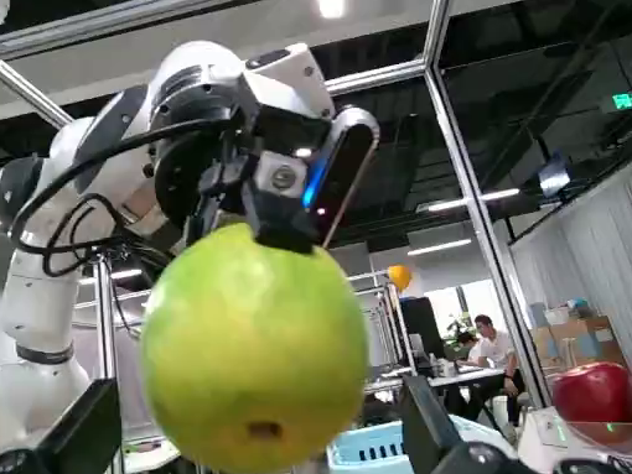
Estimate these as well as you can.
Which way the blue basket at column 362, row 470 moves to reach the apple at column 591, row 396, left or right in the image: right.
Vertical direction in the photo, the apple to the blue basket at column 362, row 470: down.
